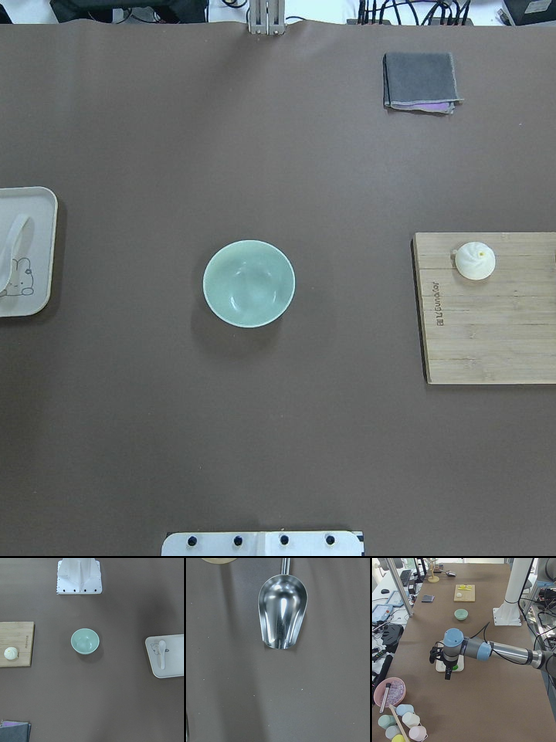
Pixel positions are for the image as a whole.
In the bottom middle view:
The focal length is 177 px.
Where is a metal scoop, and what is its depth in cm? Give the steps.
Position in the image: (282, 611)
Edges: (258, 603), (306, 603)
Size in pixels = 306 − 258 = 48 px
True size ≈ 9.6 cm
Depth = focal length × true size / size in pixels = 177 × 9.6 / 48 = 35.4 cm
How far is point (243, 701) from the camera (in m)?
0.384
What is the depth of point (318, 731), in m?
0.362
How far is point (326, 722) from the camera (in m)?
0.362
